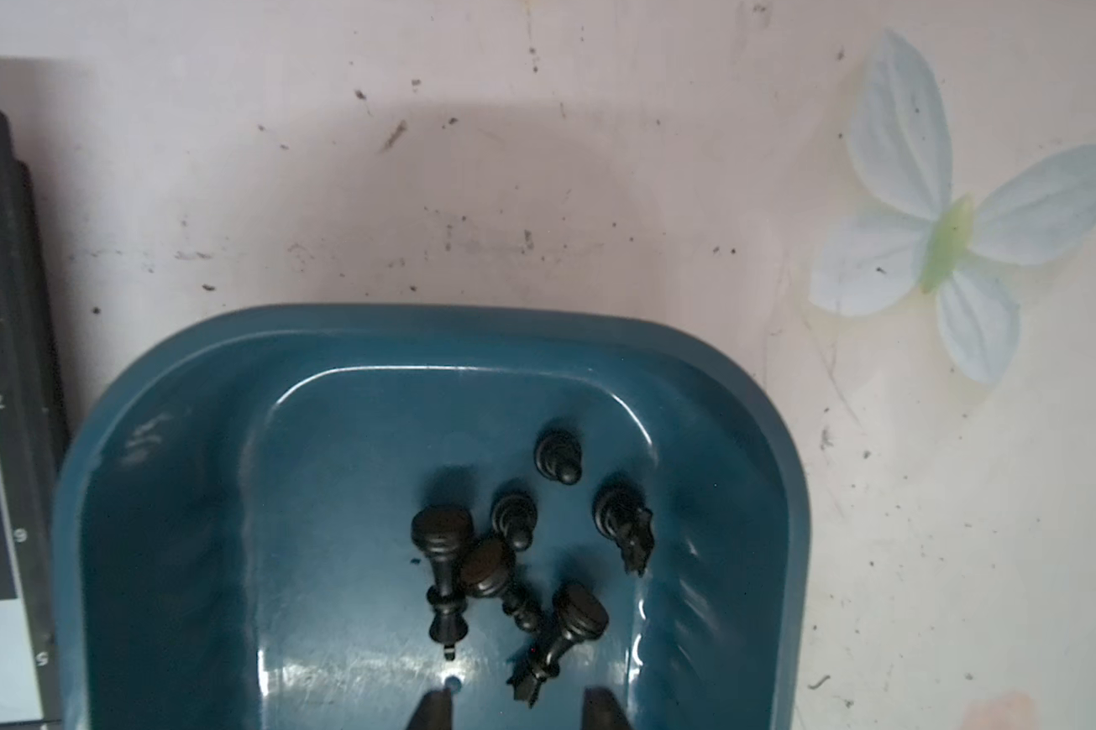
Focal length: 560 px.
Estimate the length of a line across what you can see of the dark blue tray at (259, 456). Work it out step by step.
Physical size ~ 16.3 cm
Edges: (56, 589), (803, 589)
Size in pixels = 803 - 56 = 747 px
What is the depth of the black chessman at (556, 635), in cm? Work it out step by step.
Physical size ~ 4.1 cm
Edges: (510, 684), (595, 596)
Size in pixels = sqrt((595 - 510)**2 + (684 - 596)**2) = 122 px
Depth = focal length * physical size / size in pixels = 560 * 4.1 / 122 = 18.8 cm
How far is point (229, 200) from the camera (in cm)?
16.8
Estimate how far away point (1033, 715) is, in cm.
23.0
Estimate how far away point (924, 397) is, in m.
0.20
